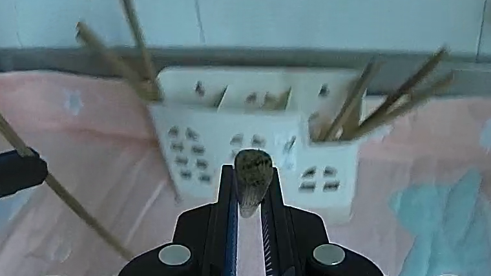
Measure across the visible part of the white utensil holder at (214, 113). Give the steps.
Physical size ≈ 18.4 cm
Edge pixels: (159, 142), (358, 147)
Size in pixels = sqrt((358 - 159)^2 + (147 - 142)^2) = 199 px
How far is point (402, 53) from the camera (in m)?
0.424
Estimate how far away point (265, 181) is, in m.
0.124
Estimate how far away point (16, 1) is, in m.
0.533
